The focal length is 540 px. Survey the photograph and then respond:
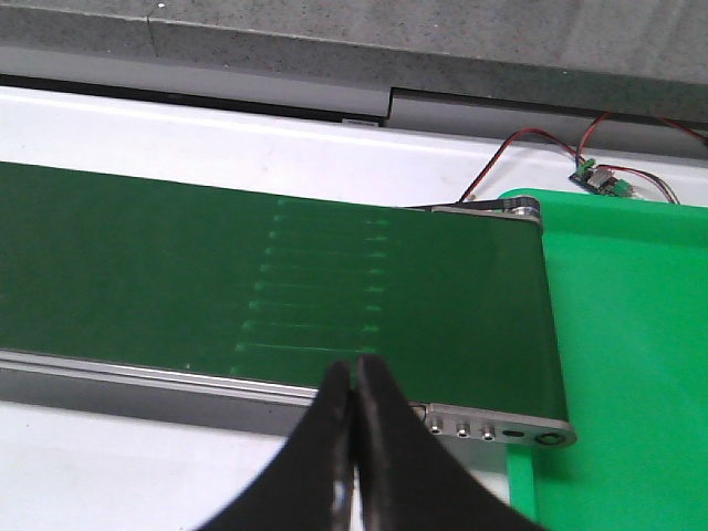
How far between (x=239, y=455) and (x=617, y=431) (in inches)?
9.54

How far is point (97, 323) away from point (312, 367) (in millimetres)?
128

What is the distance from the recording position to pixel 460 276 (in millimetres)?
351

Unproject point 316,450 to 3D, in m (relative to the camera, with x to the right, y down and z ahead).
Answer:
(-0.006, 0.028, 0.078)

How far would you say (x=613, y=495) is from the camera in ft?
1.07

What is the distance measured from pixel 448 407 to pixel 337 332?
0.250ft

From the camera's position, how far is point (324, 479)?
7.1 cm

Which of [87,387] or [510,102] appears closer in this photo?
[87,387]

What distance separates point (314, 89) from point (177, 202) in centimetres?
21.6

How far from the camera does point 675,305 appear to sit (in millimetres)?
422

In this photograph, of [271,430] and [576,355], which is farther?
[576,355]

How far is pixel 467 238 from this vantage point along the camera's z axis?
372mm

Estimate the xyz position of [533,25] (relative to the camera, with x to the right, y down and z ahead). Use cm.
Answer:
(16.3, -21.1, 50.6)

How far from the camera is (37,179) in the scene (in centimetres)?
39.0

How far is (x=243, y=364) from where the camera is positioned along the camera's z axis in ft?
1.00

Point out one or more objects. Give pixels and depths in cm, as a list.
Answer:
- small circuit board (597, 178): 49.9 cm
- bright green mat (631, 333): 40.3 cm

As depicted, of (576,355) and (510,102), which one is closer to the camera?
(576,355)

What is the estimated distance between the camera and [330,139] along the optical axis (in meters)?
0.54
